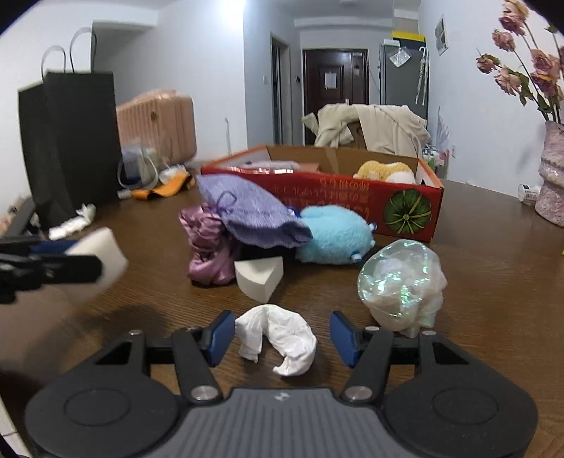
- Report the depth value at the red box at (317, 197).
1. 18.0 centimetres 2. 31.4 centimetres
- 2
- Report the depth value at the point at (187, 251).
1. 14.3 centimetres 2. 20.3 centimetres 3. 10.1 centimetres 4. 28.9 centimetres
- 4
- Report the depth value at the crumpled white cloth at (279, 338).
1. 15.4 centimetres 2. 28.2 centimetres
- 1
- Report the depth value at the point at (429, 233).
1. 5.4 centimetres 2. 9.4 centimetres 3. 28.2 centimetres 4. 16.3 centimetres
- 3
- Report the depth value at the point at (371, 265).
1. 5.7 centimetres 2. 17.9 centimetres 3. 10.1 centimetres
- 2
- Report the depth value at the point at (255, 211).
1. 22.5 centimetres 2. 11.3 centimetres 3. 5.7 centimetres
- 1
